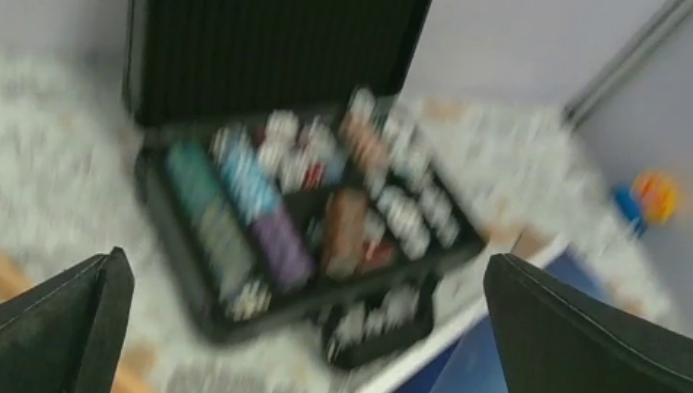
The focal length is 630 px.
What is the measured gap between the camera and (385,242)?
63.6 cm

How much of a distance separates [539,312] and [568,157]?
890 millimetres

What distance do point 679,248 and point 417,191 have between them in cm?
45.4

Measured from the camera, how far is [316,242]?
0.588 m

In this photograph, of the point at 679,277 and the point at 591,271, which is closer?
the point at 591,271

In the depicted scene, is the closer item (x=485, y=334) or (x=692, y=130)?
(x=485, y=334)

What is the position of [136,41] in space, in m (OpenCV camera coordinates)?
(-0.184, -0.135, 0.535)

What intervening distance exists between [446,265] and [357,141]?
162 mm

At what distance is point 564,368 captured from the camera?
105mm

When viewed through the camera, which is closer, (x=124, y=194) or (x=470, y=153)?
(x=124, y=194)

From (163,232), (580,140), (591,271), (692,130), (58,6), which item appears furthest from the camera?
(580,140)

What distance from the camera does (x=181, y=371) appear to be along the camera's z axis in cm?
52.3

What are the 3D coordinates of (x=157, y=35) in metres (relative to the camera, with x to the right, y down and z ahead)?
(-0.164, -0.140, 0.533)

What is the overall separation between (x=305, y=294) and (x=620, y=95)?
2.227 feet

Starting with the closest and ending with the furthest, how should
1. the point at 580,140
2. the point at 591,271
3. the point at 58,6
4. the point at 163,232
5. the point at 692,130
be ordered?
the point at 163,232 < the point at 58,6 < the point at 591,271 < the point at 692,130 < the point at 580,140

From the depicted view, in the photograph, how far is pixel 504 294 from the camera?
5.39 inches

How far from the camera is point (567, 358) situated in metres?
0.104

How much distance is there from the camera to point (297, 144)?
653mm

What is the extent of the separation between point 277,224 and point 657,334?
48.5 centimetres

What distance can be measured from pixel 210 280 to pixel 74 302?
422 mm

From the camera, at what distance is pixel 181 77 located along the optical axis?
576 millimetres

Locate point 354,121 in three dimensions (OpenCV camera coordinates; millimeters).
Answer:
(8, -83, 697)

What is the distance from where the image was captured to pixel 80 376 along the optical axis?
0.379 feet
